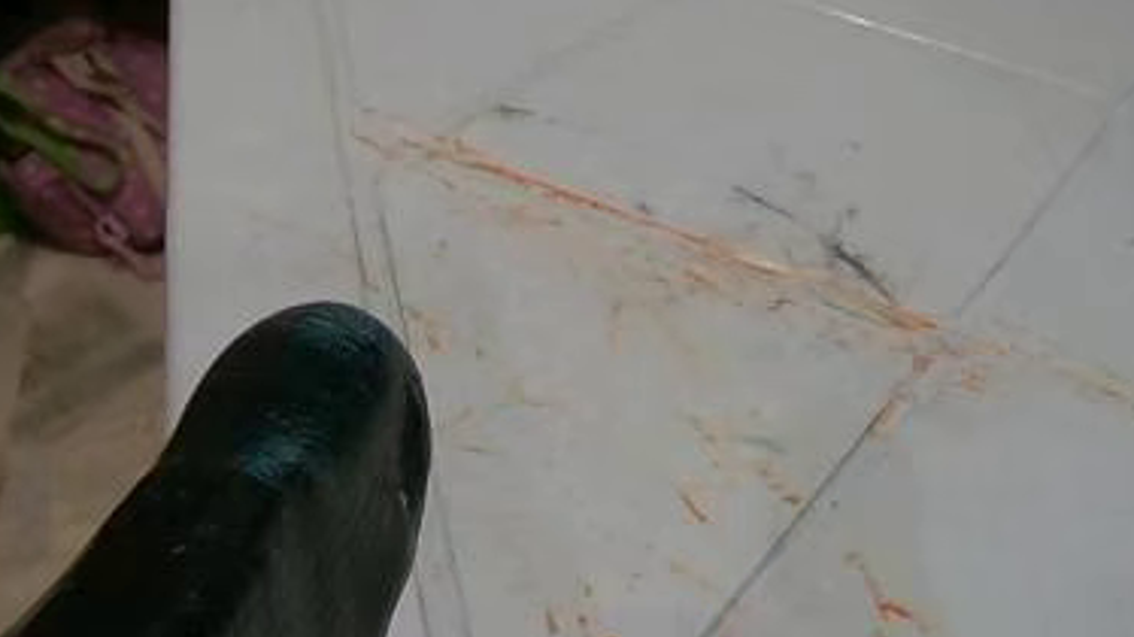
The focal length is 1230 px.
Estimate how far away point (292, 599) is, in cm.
7.3
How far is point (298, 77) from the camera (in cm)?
25.5
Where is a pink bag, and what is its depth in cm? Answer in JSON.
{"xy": [89, 80], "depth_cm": 113.6}
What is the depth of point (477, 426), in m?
0.186
